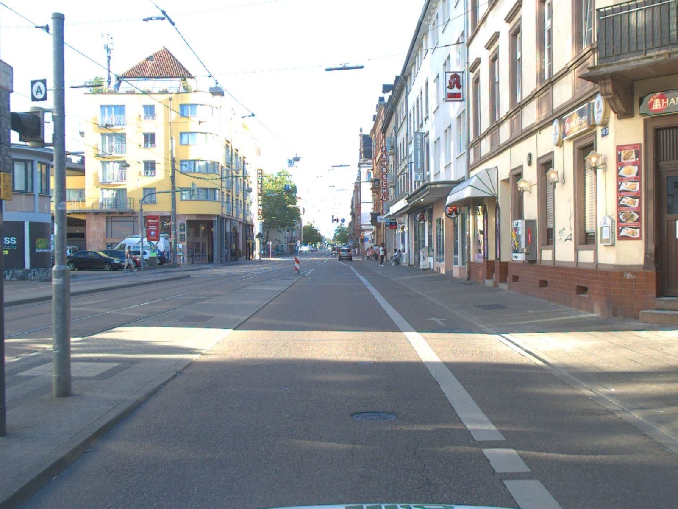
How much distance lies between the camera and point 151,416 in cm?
634

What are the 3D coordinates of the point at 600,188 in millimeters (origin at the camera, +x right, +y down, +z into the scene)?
(5140, -1240, 13280)

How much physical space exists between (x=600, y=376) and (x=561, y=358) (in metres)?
1.15

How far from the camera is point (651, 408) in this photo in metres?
6.42

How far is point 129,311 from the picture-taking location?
731 inches

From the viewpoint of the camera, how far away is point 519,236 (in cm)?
1789

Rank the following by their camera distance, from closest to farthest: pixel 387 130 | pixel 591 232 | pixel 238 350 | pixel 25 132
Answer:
pixel 25 132, pixel 238 350, pixel 591 232, pixel 387 130

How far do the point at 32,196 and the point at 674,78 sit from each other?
3290 cm

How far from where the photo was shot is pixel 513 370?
27.6 ft

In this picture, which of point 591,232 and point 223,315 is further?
point 223,315

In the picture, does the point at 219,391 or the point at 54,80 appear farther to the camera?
the point at 219,391

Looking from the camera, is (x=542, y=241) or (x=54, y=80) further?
(x=542, y=241)

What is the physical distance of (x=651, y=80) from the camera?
1200 cm

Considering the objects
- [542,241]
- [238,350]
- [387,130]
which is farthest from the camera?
[387,130]

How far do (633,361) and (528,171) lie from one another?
10.4 meters

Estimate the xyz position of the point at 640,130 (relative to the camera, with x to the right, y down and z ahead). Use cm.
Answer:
(545, -214, 1218)

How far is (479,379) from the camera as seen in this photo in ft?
25.9

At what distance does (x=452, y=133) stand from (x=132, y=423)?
26.1 meters

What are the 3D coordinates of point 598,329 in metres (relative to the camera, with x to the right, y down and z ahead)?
(4.42, 1.22, 11.53)

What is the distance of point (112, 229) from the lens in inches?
2815

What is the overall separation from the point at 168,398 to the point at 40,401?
120 cm

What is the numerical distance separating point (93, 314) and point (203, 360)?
379 inches

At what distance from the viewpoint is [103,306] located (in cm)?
2012
